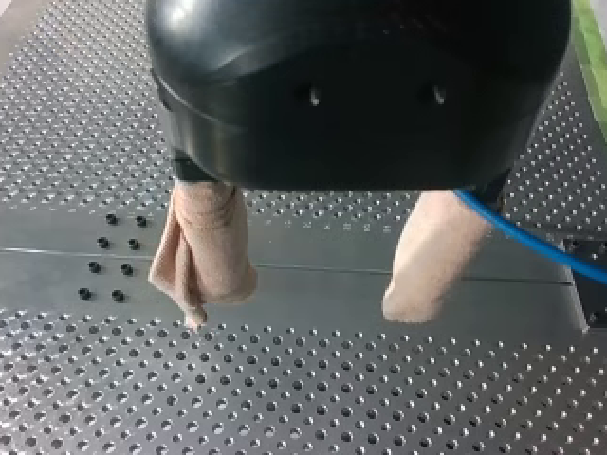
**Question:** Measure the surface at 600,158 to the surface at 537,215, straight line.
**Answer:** 4.9 inches

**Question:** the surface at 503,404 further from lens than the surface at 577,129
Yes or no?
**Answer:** No

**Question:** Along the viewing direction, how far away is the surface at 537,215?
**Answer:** 23.4 inches

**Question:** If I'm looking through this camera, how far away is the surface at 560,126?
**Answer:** 27.0 inches

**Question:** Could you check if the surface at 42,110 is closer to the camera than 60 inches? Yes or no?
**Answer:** Yes

